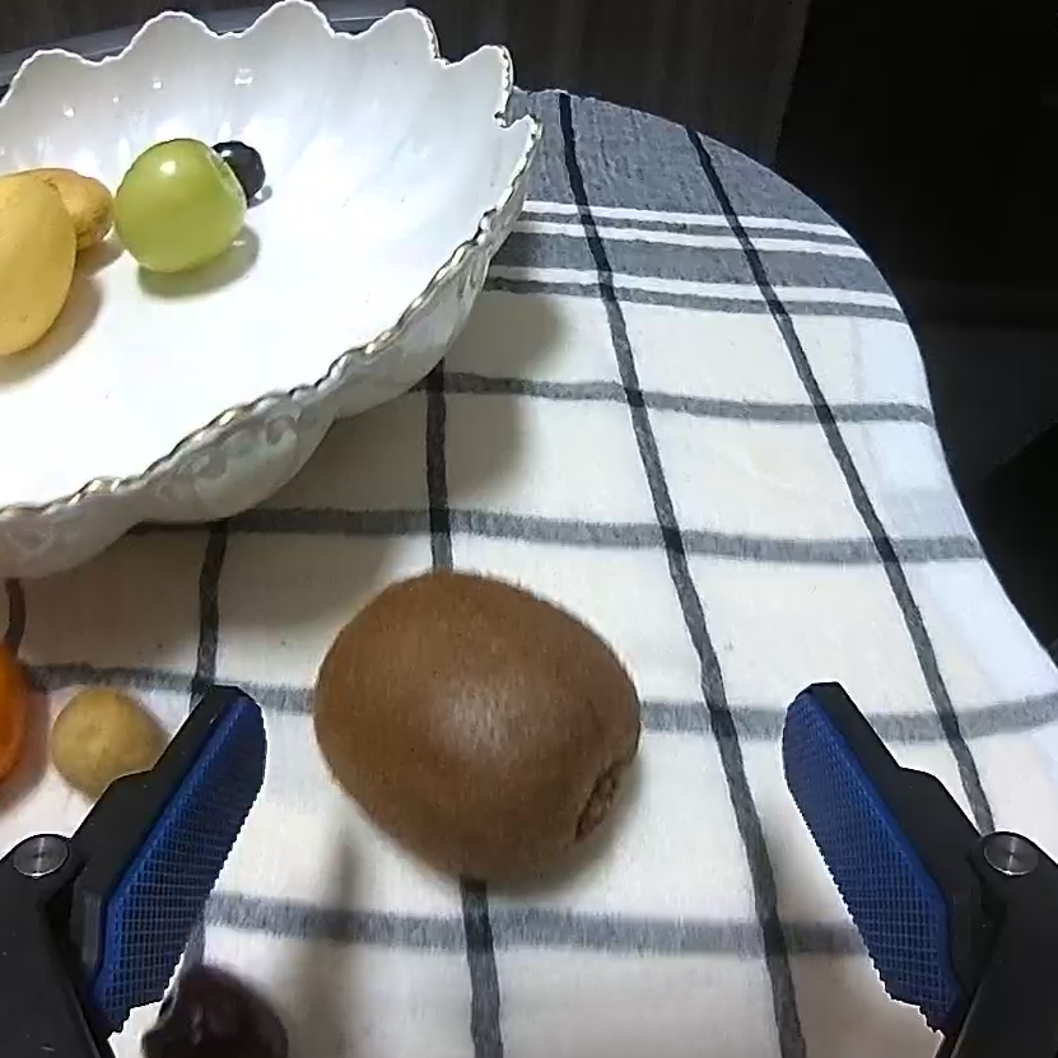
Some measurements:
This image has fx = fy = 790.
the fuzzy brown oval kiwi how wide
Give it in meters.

0.061

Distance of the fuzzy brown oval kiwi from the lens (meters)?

0.125

